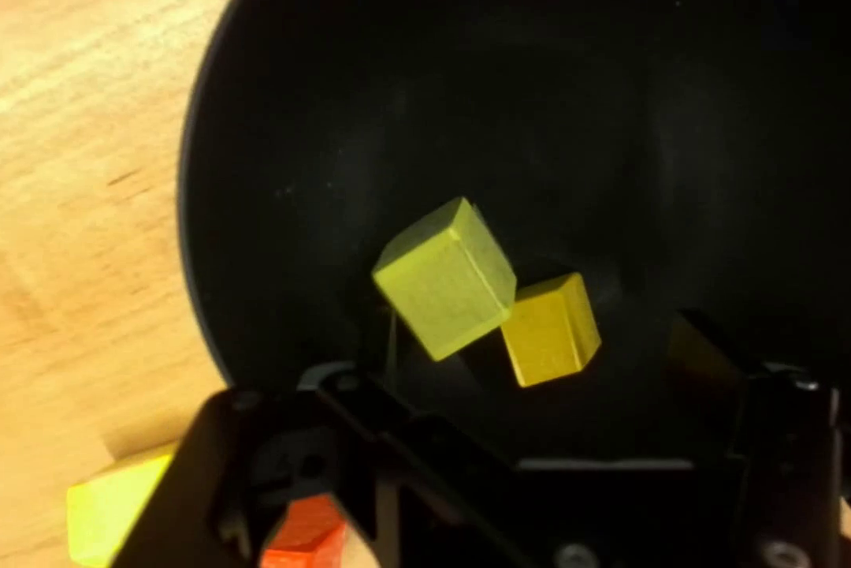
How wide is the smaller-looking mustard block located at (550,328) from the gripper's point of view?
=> 3.0 cm.
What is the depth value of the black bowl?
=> 17.3 cm.
